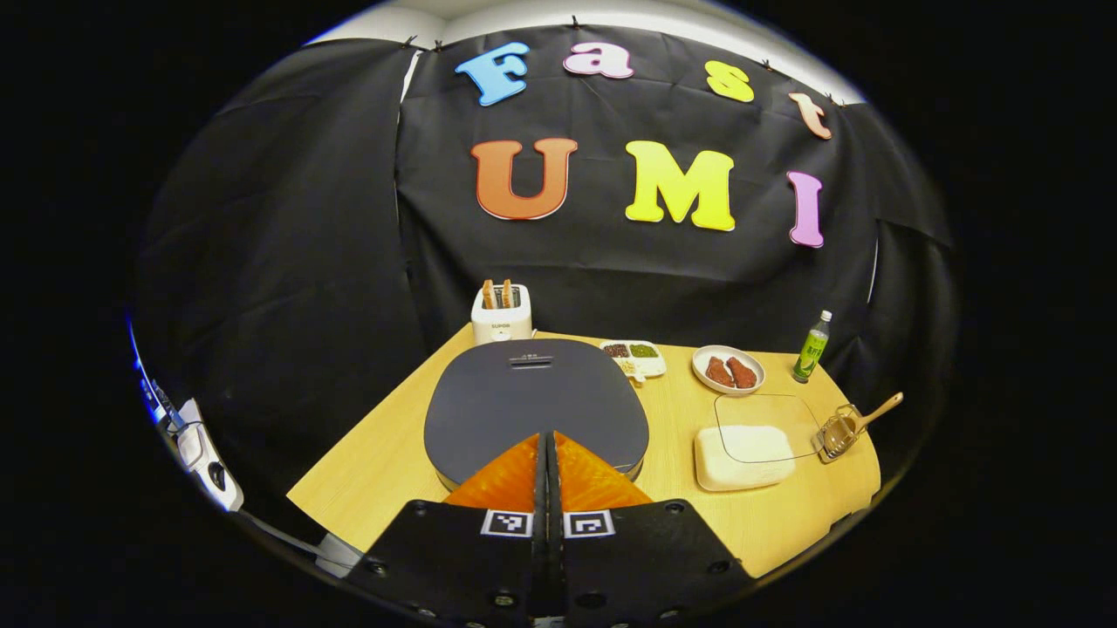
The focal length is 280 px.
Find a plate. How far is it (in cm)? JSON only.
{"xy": [729, 371], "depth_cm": 59.2}
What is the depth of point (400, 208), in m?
0.735
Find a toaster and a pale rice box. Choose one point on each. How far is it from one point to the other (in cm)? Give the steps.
Toaster: at (501, 316), depth ≈ 54.4 cm
Pale rice box: at (742, 453), depth ≈ 29.7 cm
Offset in the image plane ≈ 45.2 cm
Depth offset = 54.4 - 29.7 = 24.7 cm
Total distance = sqrt(offset in the image plane^2 + depth offset^2) = sqrt(45.2^2 + 24.7^2) = 51.5 cm
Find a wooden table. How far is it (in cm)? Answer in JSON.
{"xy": [384, 458], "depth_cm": 33.0}
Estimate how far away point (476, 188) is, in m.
0.725
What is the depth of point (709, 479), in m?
0.282
